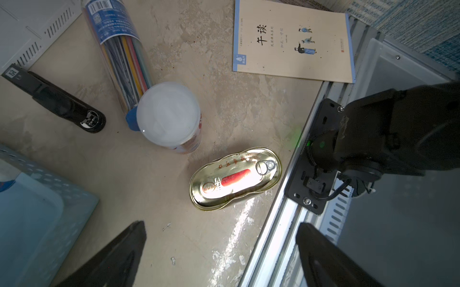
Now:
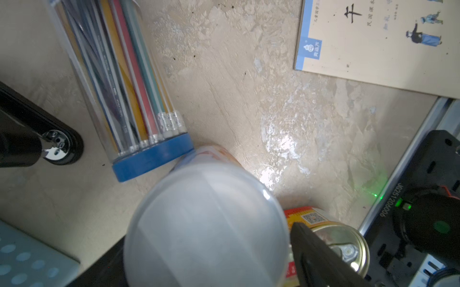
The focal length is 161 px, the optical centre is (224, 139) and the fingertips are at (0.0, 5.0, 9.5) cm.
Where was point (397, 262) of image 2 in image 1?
[312, 180]
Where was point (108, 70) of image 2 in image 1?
[125, 70]
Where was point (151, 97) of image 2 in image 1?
[146, 82]
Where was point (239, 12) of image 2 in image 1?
[198, 44]
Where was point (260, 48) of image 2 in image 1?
[211, 61]
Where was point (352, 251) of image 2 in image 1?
[272, 164]
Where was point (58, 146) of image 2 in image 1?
[90, 120]
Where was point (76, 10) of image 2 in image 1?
[111, 45]
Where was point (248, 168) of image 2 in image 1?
[210, 129]
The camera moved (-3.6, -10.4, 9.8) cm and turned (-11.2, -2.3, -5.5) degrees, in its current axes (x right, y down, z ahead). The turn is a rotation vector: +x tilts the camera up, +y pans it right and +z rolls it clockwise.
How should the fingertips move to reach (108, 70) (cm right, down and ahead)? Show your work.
Same point in image 1: (125, 70)
Lens distortion: small, but non-square pixels can throw off triangulation
Estimated depth ~ 11.2 cm
Right of the camera ~ -8.0 cm
Down from the camera ~ -4.5 cm
Offset = (right, down, depth) - fingertips = (-8.0, -4.5, 11.2) - (0.0, 5.0, 9.5) = (-8.0, -9.5, 1.7) cm
Would the fingertips close on that exact spot? no
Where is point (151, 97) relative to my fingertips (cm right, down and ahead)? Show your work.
Same point in image 1: (146, 82)
Lens distortion: small
With the camera's turn undone = (146, 82) rotated by (11.2, 2.3, 5.5) degrees = (154, 37)
Parallax in y = 37 - 97 = -60 px
Pixels from centre = 37 - 139 = -102 px
Depth = (focal length * move down - pixels from centre * move ahead) / parallax = (161 * (-10.4) - (-102) * 9.8) / (-60) = (-1674.4 - (-999.6)) / (-60) = -674.8 / (-60) = 11.2 cm
Right of the camera ~ -5.0 cm
Down from the camera ~ -2.7 cm
Offset = (right, down, depth) - fingertips = (-5.0, -2.7, 11.2) - (0.0, 5.0, 9.5) = (-5.0, -7.7, 1.7) cm
Would the fingertips close on that exact spot? no
